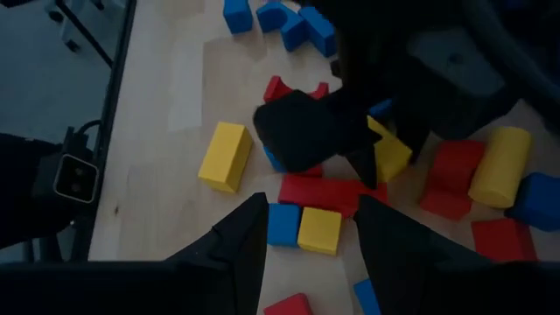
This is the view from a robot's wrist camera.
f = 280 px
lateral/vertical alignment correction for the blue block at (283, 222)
left 1.0 cm; down 7.2 cm

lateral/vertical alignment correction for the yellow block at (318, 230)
right 1.7 cm; down 7.3 cm

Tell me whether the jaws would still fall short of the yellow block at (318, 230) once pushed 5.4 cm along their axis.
yes

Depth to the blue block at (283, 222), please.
about 22.6 cm

